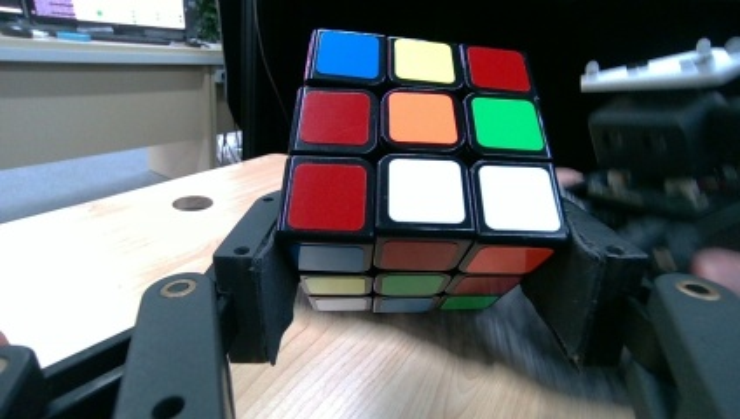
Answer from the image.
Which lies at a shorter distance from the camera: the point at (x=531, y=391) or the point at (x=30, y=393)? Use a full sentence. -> Between the point at (x=30, y=393) and the point at (x=531, y=391), the nearer to the camera turns out to be the point at (x=30, y=393).
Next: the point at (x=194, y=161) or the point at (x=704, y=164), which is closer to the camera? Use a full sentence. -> Of the point at (x=704, y=164) and the point at (x=194, y=161), the one nearer the lens is the point at (x=704, y=164).
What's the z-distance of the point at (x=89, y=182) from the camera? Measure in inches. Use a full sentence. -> The z-distance from the camera to the point at (x=89, y=182) is 58.4 in.
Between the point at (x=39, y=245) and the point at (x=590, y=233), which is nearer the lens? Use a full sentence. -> Of the point at (x=590, y=233) and the point at (x=39, y=245), the shallower in depth is the point at (x=590, y=233).
